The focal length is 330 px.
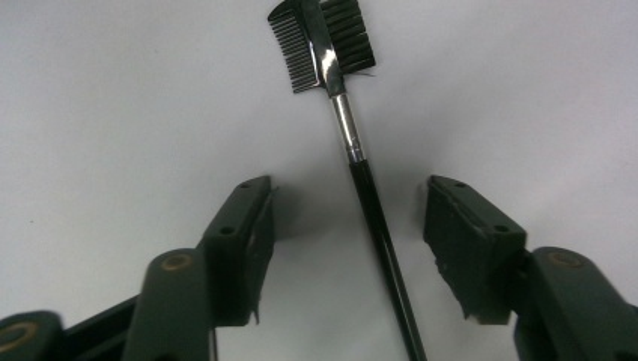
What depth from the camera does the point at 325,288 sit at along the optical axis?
0.110 meters

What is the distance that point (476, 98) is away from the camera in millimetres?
99

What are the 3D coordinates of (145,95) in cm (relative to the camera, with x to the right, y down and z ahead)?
(-5.2, -2.6, 9.7)

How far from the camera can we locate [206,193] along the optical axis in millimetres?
103

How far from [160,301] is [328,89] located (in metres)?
0.070

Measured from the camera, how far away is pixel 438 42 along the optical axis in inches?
3.77

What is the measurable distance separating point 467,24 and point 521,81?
2.4cm

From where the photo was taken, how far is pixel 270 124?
9.9 centimetres

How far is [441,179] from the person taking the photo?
9.1cm

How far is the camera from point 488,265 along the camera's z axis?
0.064 meters

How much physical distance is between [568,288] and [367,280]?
6.3 centimetres

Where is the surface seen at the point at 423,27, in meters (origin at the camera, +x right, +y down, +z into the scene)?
(0.030, -0.045, 0.095)

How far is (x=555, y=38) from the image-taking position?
0.096 metres

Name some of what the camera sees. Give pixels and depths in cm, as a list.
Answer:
- thin brow comb-brush (354, 151): 10.0 cm

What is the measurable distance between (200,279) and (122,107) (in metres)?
0.069
